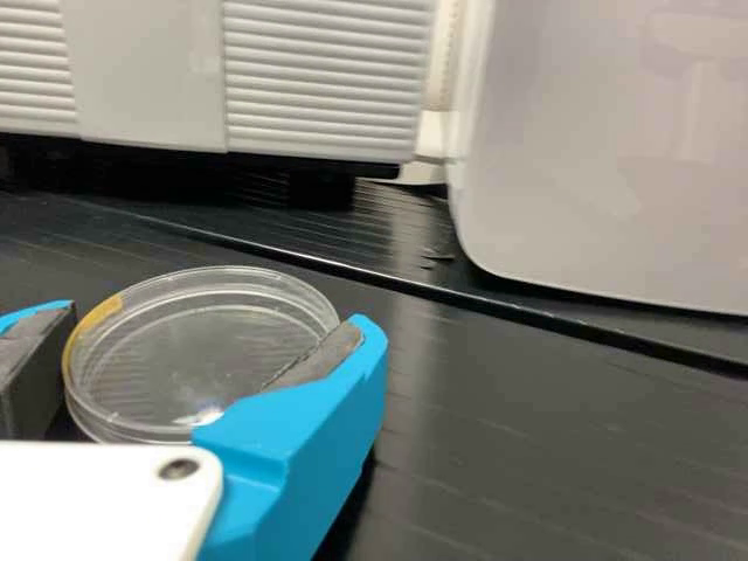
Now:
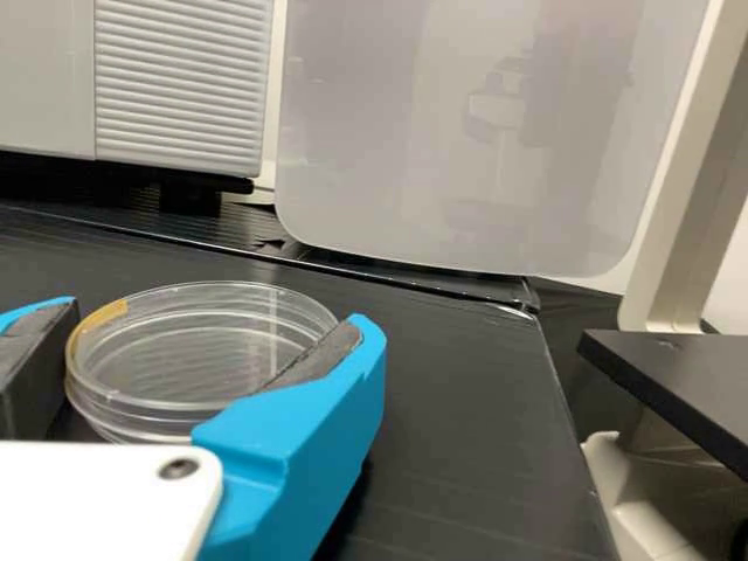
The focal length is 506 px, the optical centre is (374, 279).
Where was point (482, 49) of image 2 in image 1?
out of view
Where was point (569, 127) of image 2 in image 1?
out of view
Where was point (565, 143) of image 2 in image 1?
out of view
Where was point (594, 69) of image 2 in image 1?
out of view
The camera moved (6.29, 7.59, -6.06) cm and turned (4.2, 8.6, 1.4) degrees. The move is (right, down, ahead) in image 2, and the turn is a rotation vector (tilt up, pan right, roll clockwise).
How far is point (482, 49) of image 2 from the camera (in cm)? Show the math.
Match in image 1: out of view, so can't triangulate
Depth ≈ 24.2 cm
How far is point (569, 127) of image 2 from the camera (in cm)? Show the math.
Match in image 1: out of view, so can't triangulate
Depth ≈ 25.4 cm
